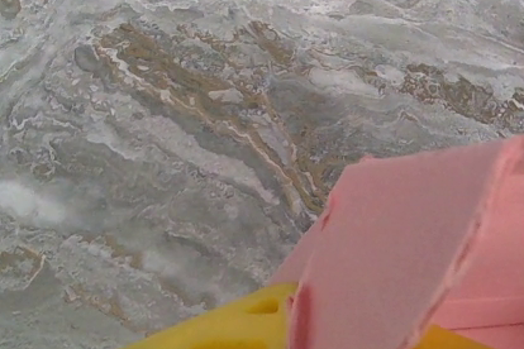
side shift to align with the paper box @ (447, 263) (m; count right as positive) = 0.015
